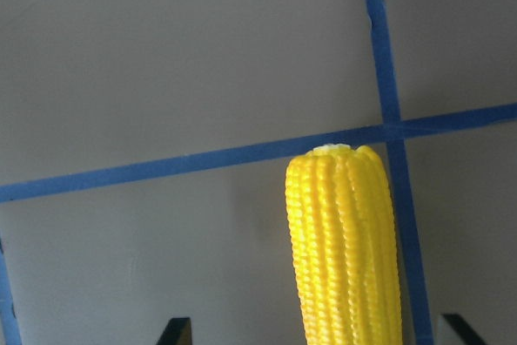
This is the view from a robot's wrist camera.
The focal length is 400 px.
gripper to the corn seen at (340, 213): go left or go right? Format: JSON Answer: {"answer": "right"}
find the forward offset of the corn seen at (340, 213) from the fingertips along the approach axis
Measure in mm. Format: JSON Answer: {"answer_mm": 24}
